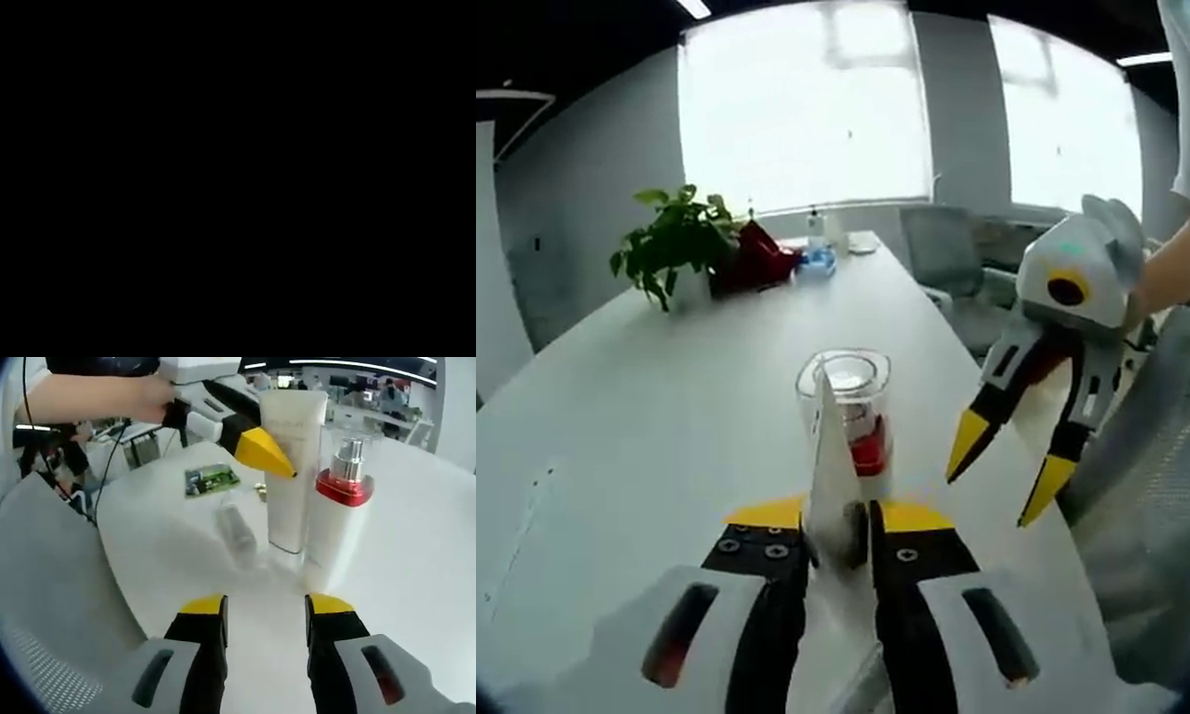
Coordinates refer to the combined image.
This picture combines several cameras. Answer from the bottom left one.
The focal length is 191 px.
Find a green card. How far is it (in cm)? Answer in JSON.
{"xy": [210, 480], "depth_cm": 41.4}
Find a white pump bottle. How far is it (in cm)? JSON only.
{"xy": [337, 521], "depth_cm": 12.4}
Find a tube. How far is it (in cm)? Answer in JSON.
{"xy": [288, 508], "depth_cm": 17.1}
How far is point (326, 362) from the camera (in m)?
3.99
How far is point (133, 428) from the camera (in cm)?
58.9
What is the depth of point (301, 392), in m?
0.12
